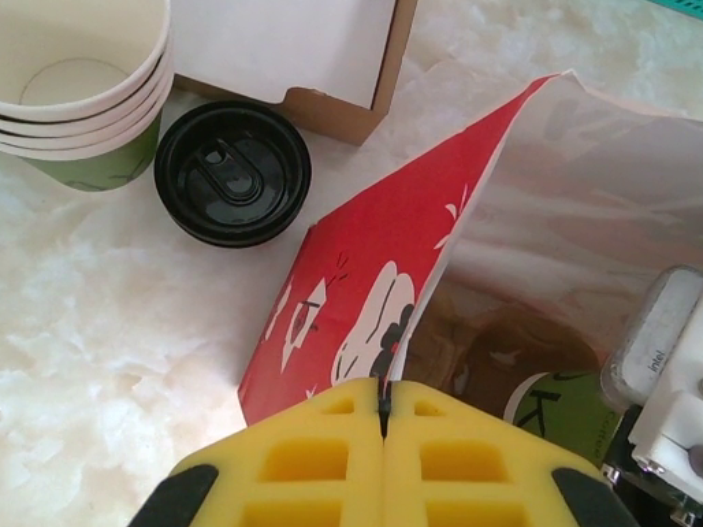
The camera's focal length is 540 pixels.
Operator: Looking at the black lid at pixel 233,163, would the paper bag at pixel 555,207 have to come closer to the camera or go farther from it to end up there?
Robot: farther
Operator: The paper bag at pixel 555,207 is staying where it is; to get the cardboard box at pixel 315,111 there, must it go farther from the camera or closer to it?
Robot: closer
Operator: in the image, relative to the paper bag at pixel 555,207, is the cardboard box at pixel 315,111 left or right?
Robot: left
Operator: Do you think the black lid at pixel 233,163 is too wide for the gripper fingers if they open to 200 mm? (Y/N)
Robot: N.
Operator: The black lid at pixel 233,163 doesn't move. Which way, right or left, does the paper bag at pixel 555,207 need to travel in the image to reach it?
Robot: left
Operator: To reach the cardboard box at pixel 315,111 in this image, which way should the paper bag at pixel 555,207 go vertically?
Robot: up
